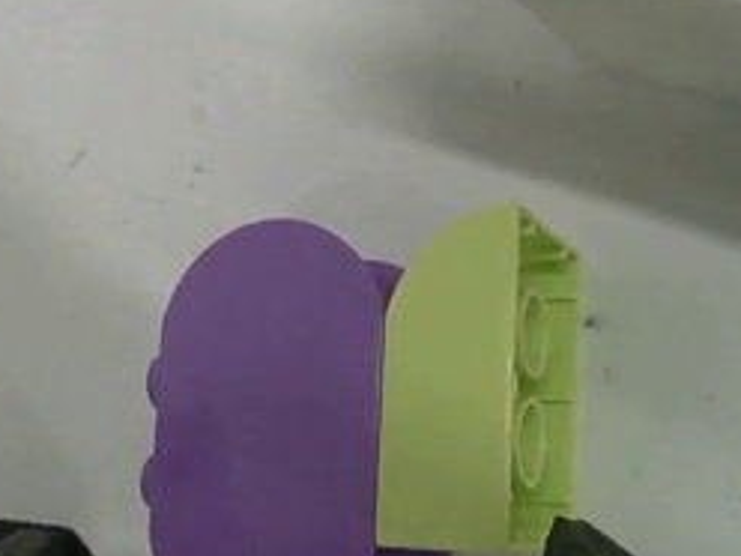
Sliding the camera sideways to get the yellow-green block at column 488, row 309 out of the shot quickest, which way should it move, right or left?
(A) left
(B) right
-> (A)
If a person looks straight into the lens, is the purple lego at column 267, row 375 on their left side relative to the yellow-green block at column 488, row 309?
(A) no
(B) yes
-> (A)
